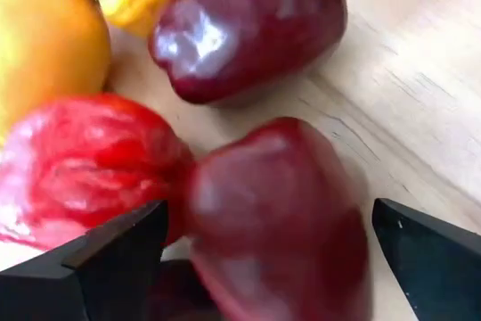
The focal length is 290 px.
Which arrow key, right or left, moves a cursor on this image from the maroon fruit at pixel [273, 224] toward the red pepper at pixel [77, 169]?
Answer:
Left
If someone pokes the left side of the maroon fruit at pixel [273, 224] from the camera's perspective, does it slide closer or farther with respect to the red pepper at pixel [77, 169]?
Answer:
Farther
